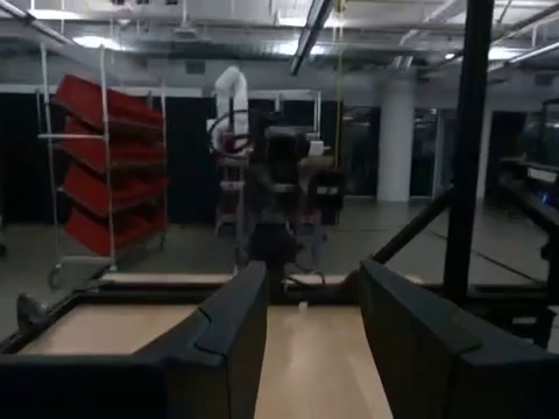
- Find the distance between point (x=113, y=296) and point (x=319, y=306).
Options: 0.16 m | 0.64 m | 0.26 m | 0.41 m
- 0.41 m
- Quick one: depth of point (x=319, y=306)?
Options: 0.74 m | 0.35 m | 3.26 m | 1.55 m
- 0.74 m
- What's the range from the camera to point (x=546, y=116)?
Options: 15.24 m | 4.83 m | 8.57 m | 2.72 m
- 4.83 m
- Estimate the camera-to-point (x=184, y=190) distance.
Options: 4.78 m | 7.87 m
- 4.78 m
